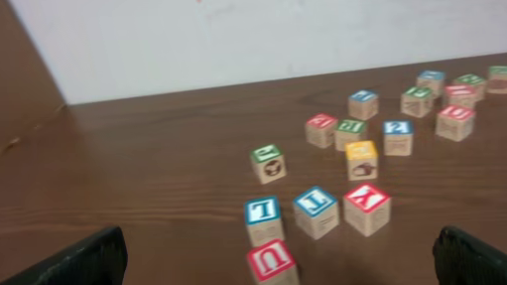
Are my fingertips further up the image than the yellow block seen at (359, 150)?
No.
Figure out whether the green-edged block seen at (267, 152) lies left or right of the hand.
Left.
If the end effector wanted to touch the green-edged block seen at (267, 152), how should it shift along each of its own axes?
Left: 1.1 cm, down: 11.3 cm, forward: 25.2 cm.
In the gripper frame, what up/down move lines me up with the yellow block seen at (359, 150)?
Down: 10.0 cm.
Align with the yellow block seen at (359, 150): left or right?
Right.
